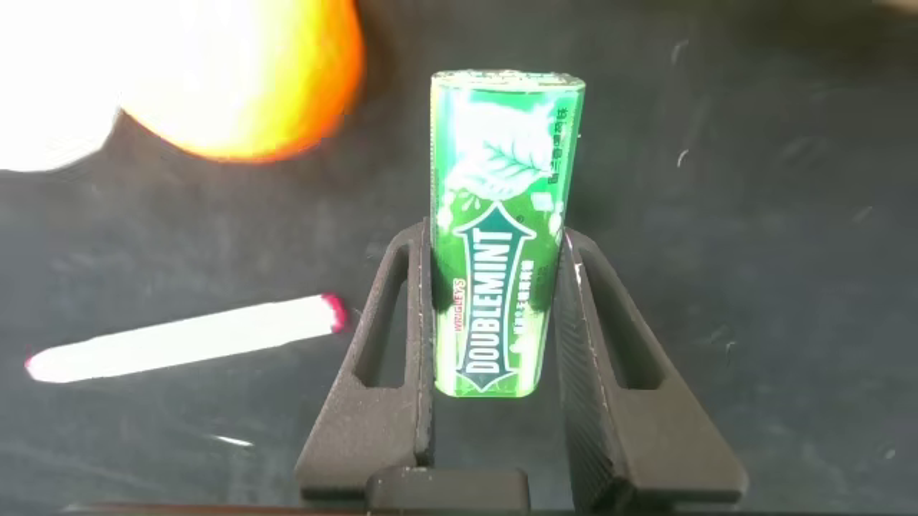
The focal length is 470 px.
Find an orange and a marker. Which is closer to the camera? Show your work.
Orange: at (244, 66), depth ≈ 11.5 cm
Marker: at (268, 324), depth ≈ 20.5 cm
Depths: 11.5 < 20.5
Closer: orange
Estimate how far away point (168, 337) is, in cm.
21.1
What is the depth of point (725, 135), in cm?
17.7
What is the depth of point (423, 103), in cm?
17.8
